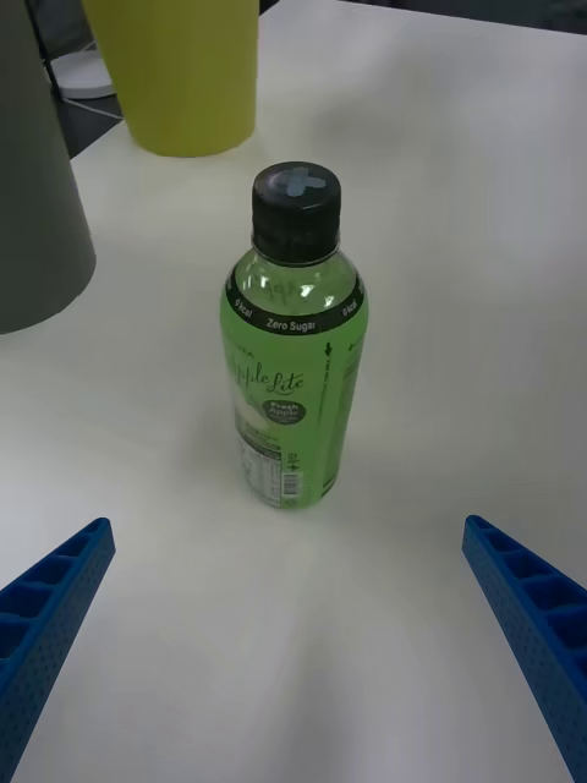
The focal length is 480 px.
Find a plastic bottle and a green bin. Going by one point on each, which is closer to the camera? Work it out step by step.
Plastic bottle: at (291, 355), depth ~ 18.5 cm
Green bin: at (177, 69), depth ~ 48.6 cm
Depths: 18.5 < 48.6
Answer: plastic bottle
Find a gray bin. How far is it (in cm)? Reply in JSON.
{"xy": [31, 184], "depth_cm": 33.5}
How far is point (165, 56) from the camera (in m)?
0.475
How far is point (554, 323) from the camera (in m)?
0.410
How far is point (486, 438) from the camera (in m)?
0.342
